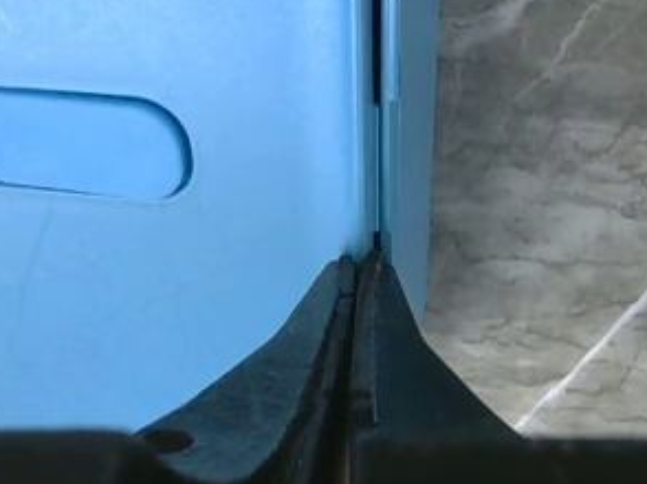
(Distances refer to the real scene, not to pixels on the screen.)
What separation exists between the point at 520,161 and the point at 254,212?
0.064m

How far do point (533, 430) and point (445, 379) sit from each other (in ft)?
0.472

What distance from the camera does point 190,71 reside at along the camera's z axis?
0.131 metres

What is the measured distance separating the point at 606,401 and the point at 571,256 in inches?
1.83

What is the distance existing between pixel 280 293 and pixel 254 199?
0.020 metres

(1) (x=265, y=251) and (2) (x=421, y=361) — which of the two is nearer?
(2) (x=421, y=361)

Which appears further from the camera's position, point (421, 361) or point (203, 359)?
point (203, 359)

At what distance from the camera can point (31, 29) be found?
0.444ft

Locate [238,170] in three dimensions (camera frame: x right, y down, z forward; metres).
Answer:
(-0.013, -0.012, 0.140)

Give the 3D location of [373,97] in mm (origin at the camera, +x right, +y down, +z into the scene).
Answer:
(7, -21, 127)

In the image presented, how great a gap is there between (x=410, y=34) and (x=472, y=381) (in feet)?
0.394

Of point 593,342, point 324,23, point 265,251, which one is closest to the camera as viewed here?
point 324,23

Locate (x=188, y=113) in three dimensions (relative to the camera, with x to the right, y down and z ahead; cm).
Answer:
(-2.1, -2.0, 13.6)

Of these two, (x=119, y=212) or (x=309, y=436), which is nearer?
(x=309, y=436)

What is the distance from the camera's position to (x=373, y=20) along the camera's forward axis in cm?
11.9

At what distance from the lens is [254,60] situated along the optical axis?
0.127 m

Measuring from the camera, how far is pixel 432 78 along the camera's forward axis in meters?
0.155

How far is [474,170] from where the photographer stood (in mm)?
183

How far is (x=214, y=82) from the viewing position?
5.17 inches

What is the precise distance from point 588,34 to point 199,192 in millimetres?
77

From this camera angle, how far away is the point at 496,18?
0.527 feet

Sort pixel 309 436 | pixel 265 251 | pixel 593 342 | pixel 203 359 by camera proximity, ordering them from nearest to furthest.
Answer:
pixel 309 436
pixel 265 251
pixel 203 359
pixel 593 342

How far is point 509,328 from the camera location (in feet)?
0.685
